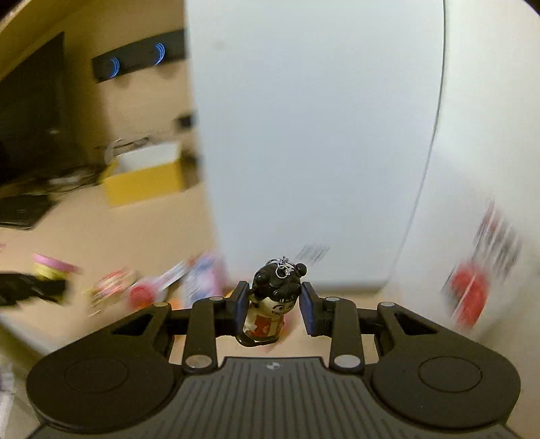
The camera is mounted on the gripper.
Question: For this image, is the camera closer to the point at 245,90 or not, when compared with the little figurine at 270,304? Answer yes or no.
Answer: no

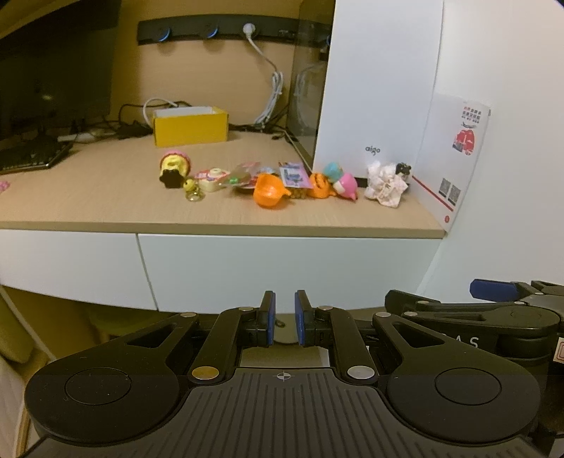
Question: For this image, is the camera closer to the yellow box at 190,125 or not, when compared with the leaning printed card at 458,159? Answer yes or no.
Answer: no

